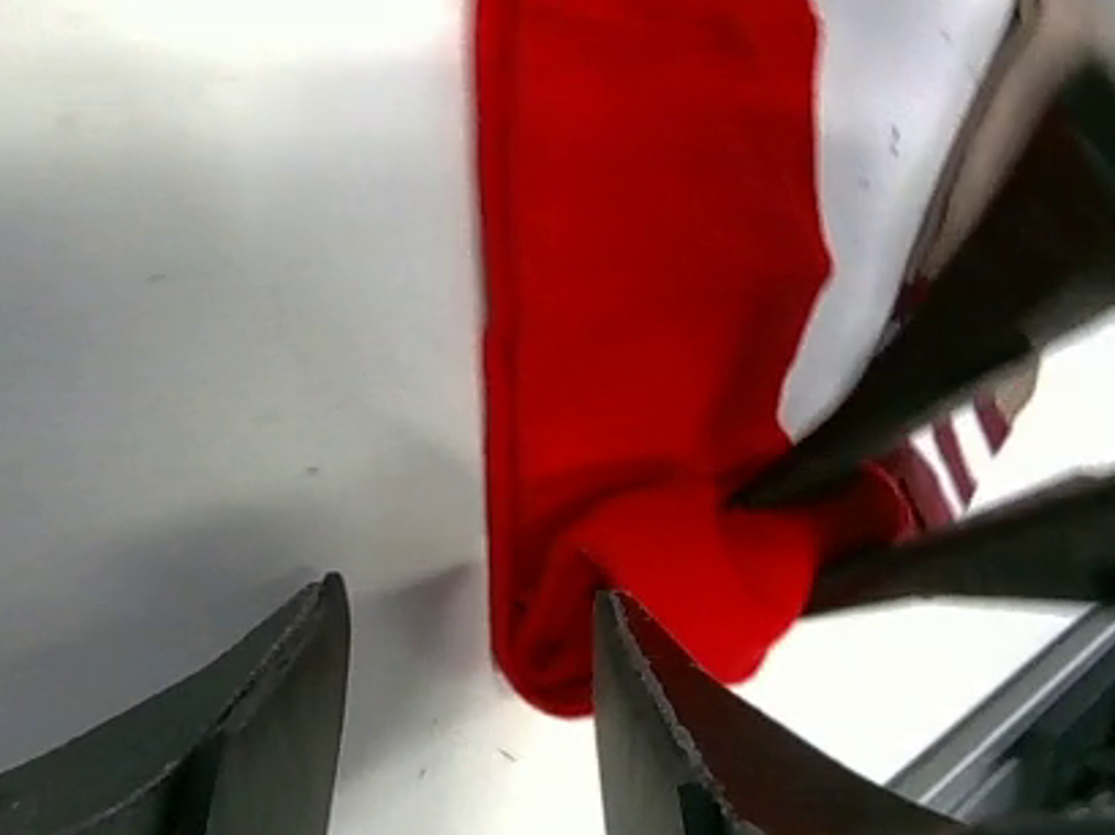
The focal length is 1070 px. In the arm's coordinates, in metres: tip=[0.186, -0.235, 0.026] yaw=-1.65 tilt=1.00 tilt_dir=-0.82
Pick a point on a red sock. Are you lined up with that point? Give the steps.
Red sock: pixel (656, 257)
Going straight down, the gripper lands at: (377, 578)
Error right in the picture ≈ 0.059 m
Error up in the picture ≈ 0.049 m
Picture right, in the arm's axes = (cos(yaw), sin(yaw)) = (cos(-1.65), sin(-1.65)) = (-0.079, -0.997)
Picture up, in the arm's axes = (-sin(yaw), cos(yaw)) = (0.997, -0.079)
Move = error right * picture right + error up * picture up = 0.059 * (-0.079, -0.997) + 0.049 * (0.997, -0.079) = (0.044, -0.063) m
New position = tip + move = (0.186, -0.235) + (0.044, -0.063) = (0.230, -0.298) m
Length of the move = sqrt(0.044^2 + (-0.063)^2) = 0.077 m
Lined up (within 0.02 m)? 0.077 >= 0.02, so no
